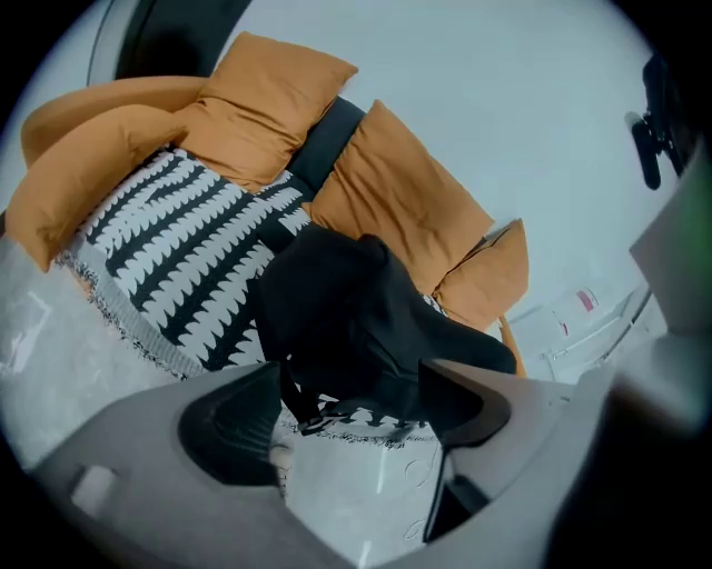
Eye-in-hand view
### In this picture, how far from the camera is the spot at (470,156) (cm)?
43.0 centimeters

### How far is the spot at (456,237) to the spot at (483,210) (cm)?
15.2 centimeters

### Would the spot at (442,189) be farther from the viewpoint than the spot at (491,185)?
no

